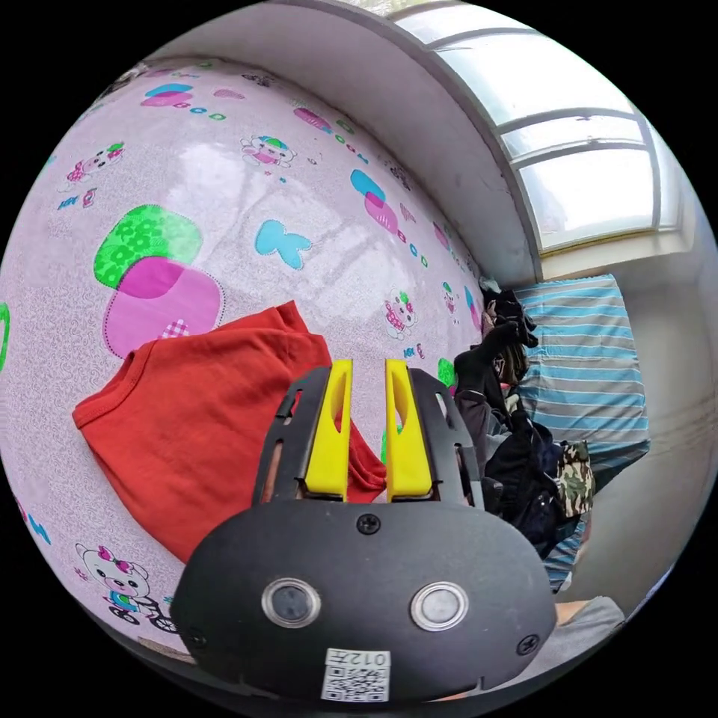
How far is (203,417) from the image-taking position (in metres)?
0.179

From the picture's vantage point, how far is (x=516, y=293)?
1.273 m

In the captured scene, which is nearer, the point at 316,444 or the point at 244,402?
the point at 316,444

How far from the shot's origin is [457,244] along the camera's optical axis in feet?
3.185

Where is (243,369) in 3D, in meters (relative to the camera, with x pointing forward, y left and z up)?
(0.213, 0.133, -0.006)

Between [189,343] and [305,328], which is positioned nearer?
[189,343]

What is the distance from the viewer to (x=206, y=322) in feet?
0.651

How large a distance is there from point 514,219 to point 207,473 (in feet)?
4.964

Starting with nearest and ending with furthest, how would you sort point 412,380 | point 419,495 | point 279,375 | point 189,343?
1. point 419,495
2. point 412,380
3. point 189,343
4. point 279,375

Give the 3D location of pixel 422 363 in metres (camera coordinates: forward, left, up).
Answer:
(0.503, -0.146, 0.001)

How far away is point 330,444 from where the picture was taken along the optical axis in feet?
0.246

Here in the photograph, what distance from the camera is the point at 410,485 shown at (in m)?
0.062

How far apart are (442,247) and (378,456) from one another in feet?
2.778

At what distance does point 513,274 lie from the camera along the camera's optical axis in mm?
1211

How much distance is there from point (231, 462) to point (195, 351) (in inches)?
4.96

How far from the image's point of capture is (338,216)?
14.79 inches

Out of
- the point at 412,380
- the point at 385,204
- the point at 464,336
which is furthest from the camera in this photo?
the point at 464,336

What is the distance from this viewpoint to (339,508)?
5.0 centimetres

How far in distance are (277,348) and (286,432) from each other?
18.2 cm

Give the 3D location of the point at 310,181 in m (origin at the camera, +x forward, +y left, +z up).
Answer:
(0.332, 0.111, 0.380)

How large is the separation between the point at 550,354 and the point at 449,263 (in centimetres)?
88.1

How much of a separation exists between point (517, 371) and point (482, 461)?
2.223ft

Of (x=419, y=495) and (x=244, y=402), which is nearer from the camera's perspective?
(x=419, y=495)
